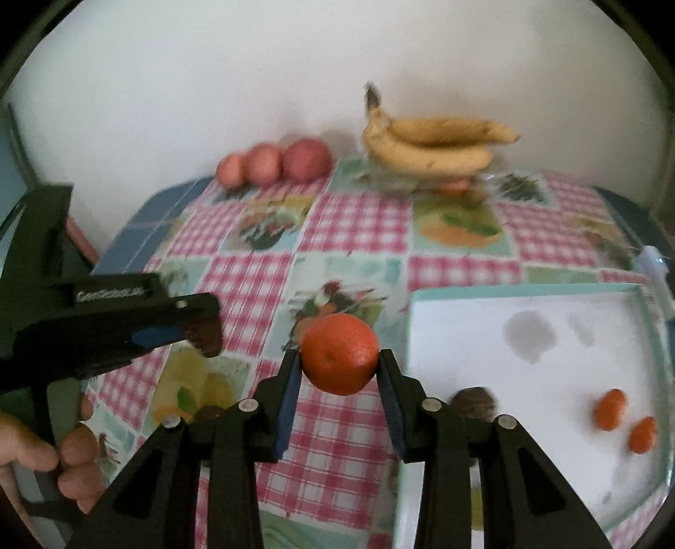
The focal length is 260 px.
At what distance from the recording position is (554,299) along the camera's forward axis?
18.1 centimetres

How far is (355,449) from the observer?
0.165m

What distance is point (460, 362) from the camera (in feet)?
0.602

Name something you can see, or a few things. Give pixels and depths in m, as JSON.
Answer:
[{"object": "white tray", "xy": [464, 338], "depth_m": 0.194}, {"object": "orange mandarin", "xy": [340, 353], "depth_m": 0.107}, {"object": "brown fruit", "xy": [473, 403], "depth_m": 0.137}]

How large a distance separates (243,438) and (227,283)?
0.842 feet

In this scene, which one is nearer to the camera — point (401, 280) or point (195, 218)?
point (401, 280)

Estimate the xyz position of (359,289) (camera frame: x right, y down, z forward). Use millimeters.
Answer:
(22, -1, 248)

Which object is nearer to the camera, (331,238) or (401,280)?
(401,280)

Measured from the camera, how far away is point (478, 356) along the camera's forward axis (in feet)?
0.597

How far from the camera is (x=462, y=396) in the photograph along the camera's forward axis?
0.144m

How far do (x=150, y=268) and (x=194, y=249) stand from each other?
10.2 cm

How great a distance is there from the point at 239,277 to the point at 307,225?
10.5cm

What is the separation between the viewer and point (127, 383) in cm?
22.9

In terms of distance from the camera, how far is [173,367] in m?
0.234

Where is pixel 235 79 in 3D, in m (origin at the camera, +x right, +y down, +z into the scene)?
(-0.192, -0.402, 0.343)

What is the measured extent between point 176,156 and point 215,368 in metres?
0.572

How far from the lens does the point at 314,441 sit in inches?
6.84

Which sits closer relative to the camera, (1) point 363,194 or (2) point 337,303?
(2) point 337,303
